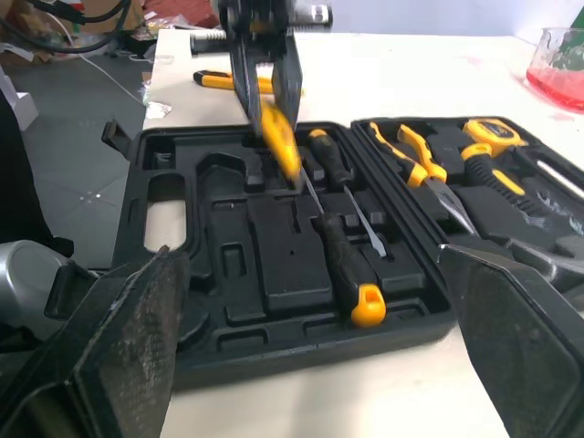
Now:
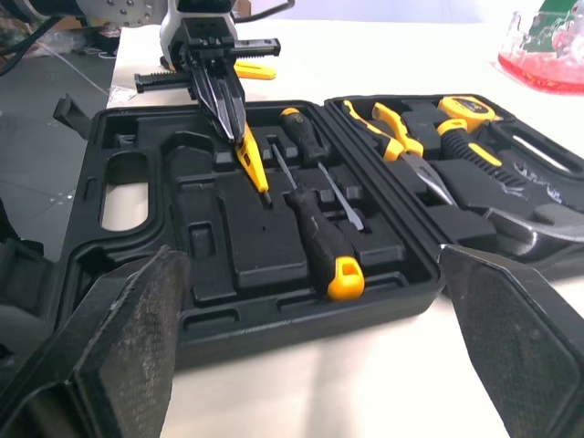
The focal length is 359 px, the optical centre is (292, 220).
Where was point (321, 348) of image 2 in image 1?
[345, 370]
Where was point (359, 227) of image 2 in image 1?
[382, 254]
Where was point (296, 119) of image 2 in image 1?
[323, 142]
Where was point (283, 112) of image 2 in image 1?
[311, 134]
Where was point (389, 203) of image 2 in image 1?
[411, 230]
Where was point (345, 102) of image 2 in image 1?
[371, 124]
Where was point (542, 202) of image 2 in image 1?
[564, 233]
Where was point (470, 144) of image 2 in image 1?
[494, 171]
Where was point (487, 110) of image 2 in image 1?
[513, 135]
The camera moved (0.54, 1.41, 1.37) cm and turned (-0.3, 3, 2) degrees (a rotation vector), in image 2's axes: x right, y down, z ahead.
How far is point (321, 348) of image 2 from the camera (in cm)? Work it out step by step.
Same point in image 1: (345, 370)
Lens distortion: small
Corrected for the turn = (345, 370) rotated by (0.3, -3, -2) degrees = (331, 365)
Parallax in y = 365 - 348 = 17 px
Pixels from centre = 365 - 220 = 145 px
Depth = (focal length * move down - pixels from centre * move ahead) / parallax = (359 * 1.41 - 145 * 1.37) / 17 = (506.19 - 198.65) / 17 = 307.54 / 17 = 18.1 cm
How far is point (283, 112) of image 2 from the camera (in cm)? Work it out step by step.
Same point in image 1: (311, 134)
Lens distortion: small
Corrected for the turn = (311, 134) rotated by (0.3, -3, -2) degrees = (289, 132)
Parallax in y = 132 - 112 = 20 px
Pixels from centre = 132 - 220 = -88 px
Depth = (focal length * move down - pixels from centre * move ahead) / parallax = (359 * 1.41 - (-88) * 1.37) / 20 = (506.19 - (-120.56)) / 20 = 626.75 / 20 = 31.3 cm
